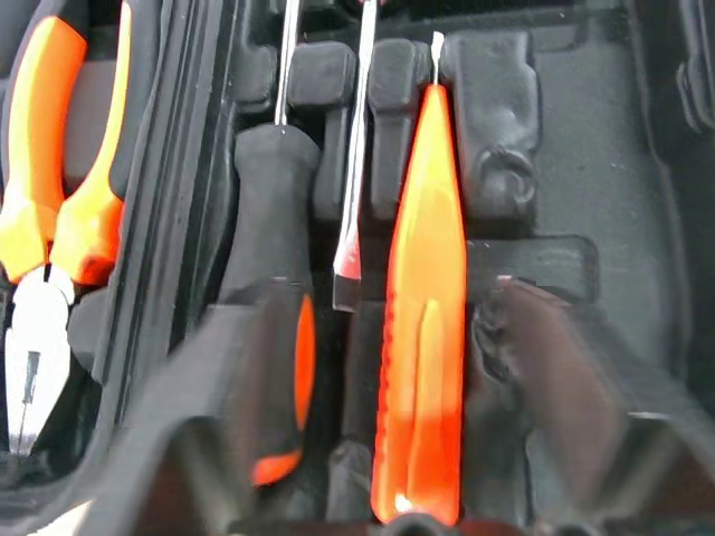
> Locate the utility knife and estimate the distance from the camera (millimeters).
(423,303), 100 millimetres
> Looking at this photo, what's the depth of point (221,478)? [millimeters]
roughly 71 millimetres
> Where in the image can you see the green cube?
no green cube in view
